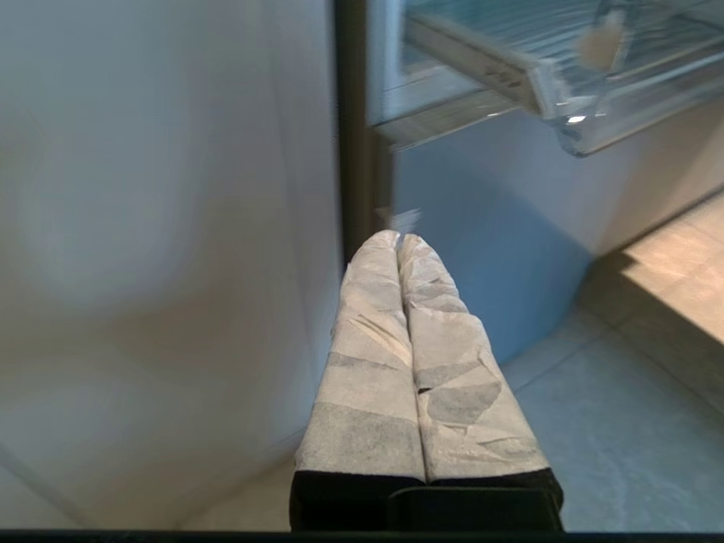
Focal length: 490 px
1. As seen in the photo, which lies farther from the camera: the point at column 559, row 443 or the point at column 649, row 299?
The point at column 649, row 299.
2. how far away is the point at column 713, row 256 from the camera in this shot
~1.59 m.
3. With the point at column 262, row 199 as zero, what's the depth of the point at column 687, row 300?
~0.83 m.
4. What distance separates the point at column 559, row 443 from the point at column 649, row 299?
~0.57 m.
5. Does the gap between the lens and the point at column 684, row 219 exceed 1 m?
Yes.
